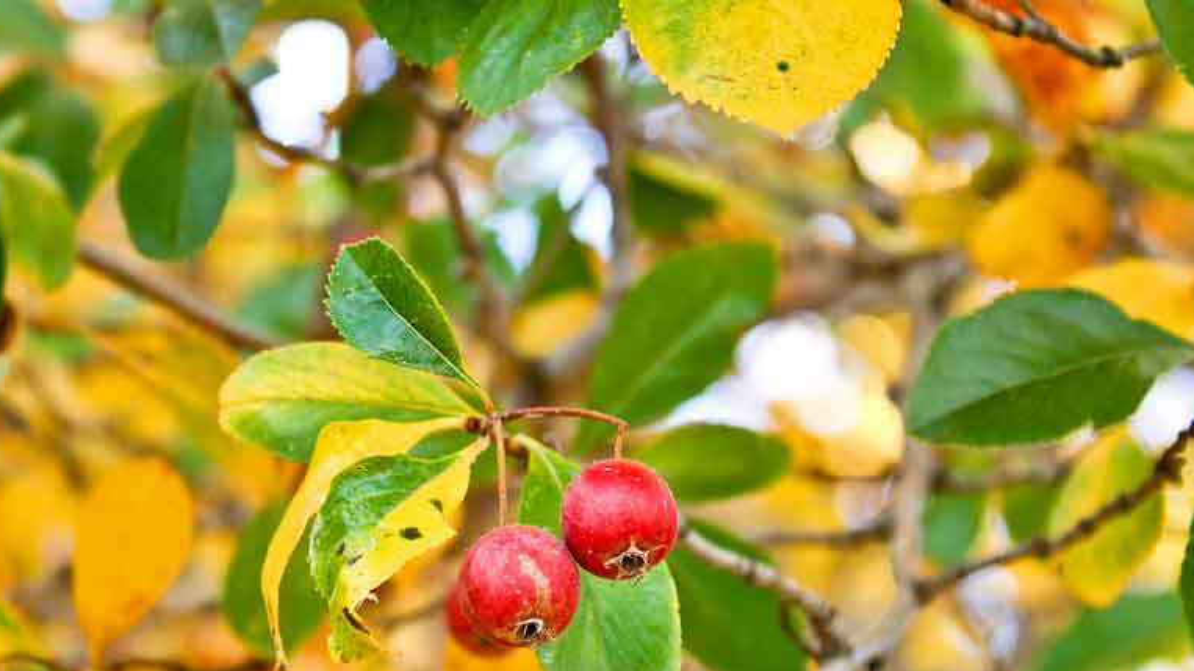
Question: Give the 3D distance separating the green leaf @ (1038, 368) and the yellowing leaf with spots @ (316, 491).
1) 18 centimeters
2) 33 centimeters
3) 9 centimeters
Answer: 3

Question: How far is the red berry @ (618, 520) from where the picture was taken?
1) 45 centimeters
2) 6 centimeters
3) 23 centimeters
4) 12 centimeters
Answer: 3

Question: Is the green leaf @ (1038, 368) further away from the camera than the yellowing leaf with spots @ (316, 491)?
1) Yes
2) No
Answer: 1

